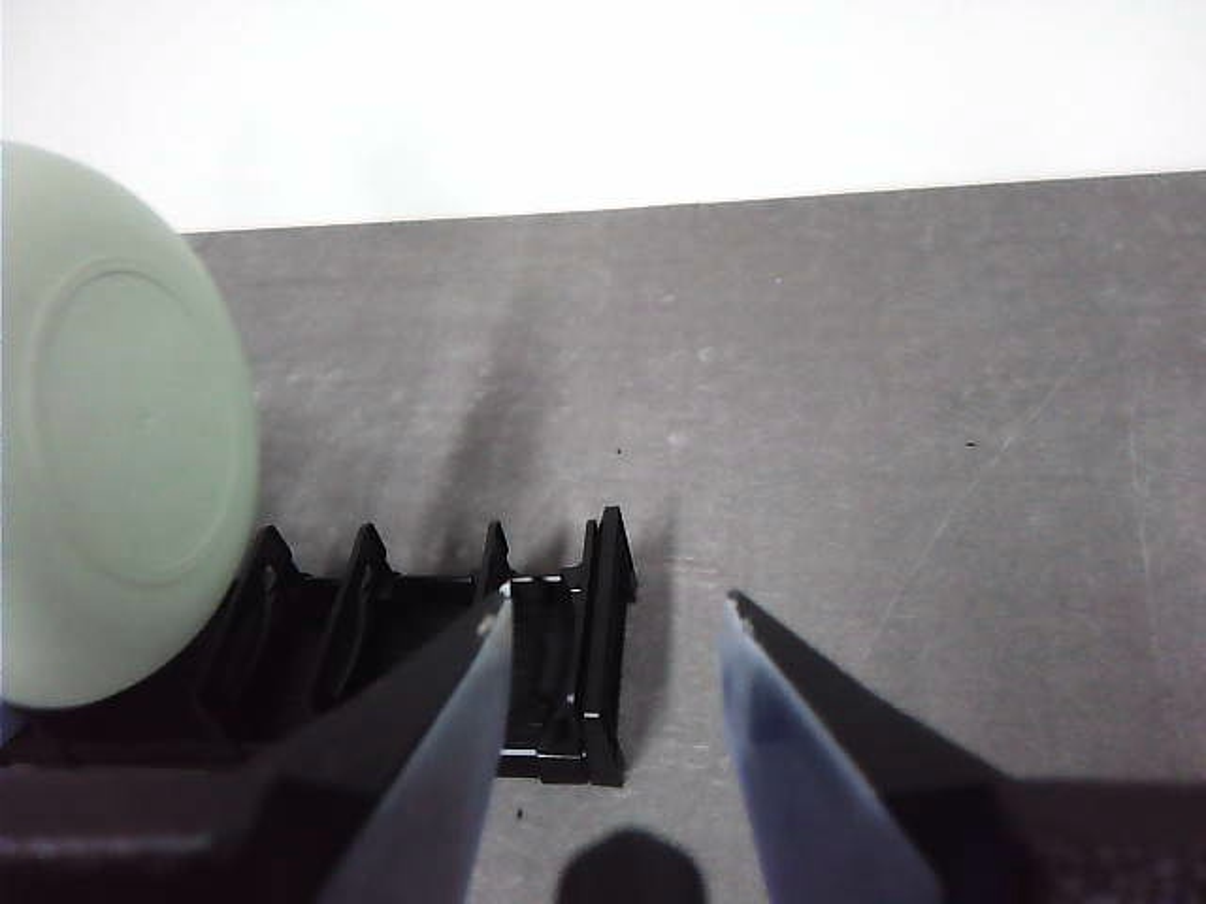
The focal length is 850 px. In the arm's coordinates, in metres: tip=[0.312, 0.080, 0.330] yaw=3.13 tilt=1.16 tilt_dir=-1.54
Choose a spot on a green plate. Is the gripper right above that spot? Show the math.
Green plate: at (114, 424)
Going straight down, the gripper lands: below the picture
Offset right in the picture ~ -0.188 m
Offset up in the picture ~ 0.145 m
Picture right, in the arm's axes = (cos(yaw), sin(yaw)) = (cos(3.13), sin(3.13)) = (-1.000, 0.012)
Picture up, in the arm's axes = (-sin(yaw), cos(yaw)) = (-0.012, -1.000)
Move = offset right * picture right + offset up * picture up = -0.188 * (-1.000, 0.012) + 0.145 * (-0.012, -1.000) = (0.186, -0.147) m
New position = tip + move = (0.312, 0.080) + (0.186, -0.147) = (0.498, -0.067) m
Distance to move = sqrt(0.186**2 + (-0.147)**2) = 0.237 m
Lined up (within 0.02 m)? 0.237 >= 0.02, so no
